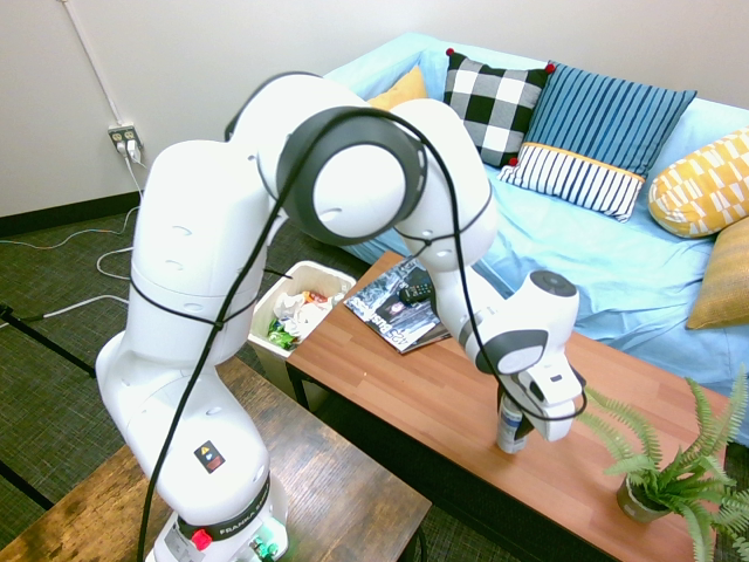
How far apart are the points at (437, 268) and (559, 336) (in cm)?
28.6
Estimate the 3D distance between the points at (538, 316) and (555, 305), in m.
0.028
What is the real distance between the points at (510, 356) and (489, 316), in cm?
6.0
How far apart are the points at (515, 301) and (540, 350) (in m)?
0.078
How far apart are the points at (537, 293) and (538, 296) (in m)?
0.005
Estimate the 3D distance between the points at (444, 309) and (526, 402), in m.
0.230
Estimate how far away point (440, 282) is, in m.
0.663
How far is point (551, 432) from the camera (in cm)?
70.9
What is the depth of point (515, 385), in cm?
78.1
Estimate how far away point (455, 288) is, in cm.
67.7
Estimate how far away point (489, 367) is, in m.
0.630
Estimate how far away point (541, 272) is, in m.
0.638
